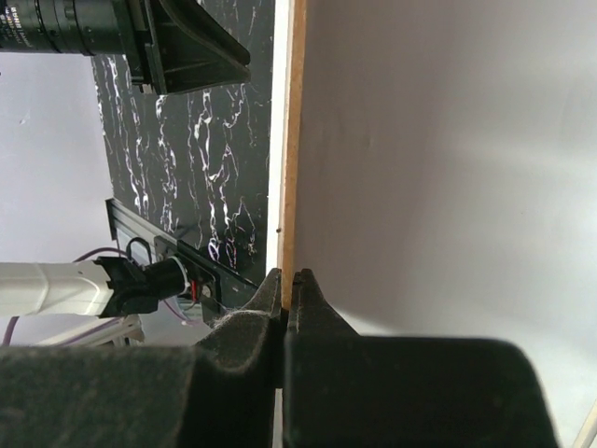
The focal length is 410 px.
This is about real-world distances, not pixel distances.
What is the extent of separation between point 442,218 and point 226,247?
1.123ft

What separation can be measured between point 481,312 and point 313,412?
304 millimetres

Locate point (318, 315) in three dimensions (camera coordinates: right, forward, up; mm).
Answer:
(5, 95, -21)

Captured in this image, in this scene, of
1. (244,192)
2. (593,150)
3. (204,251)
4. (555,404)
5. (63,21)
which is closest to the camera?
(593,150)

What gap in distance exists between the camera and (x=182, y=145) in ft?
1.921

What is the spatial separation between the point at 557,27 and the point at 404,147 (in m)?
0.123

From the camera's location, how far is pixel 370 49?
314 mm

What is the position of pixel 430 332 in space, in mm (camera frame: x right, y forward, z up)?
(111, 334, -91)

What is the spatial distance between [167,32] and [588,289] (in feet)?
1.169

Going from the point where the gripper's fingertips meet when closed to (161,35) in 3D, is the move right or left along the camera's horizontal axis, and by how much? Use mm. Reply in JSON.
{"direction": "left", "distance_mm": 107}

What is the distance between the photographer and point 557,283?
0.837 feet

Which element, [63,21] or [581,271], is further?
[63,21]

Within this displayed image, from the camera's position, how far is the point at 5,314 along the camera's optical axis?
1.531ft

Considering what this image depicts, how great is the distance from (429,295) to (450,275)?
27 mm

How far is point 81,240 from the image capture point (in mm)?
855

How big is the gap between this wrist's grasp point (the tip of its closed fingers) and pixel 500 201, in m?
0.188

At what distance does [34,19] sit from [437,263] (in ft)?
1.179

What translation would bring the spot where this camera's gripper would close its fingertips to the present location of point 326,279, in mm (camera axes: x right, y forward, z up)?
(32, 260, -37)

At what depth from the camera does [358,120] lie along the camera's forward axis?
0.339 metres

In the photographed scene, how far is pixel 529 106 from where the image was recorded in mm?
244

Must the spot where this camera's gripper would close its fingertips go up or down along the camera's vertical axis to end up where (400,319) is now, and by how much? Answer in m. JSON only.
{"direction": "down", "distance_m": 0.065}

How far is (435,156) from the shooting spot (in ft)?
0.974

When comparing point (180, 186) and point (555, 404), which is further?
point (180, 186)

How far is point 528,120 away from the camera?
246 mm

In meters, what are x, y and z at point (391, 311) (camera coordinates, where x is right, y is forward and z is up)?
(0.083, 0.359, -0.078)

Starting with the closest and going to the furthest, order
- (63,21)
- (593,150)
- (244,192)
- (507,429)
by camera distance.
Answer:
(507,429) → (593,150) → (63,21) → (244,192)

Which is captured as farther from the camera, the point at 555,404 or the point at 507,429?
the point at 555,404
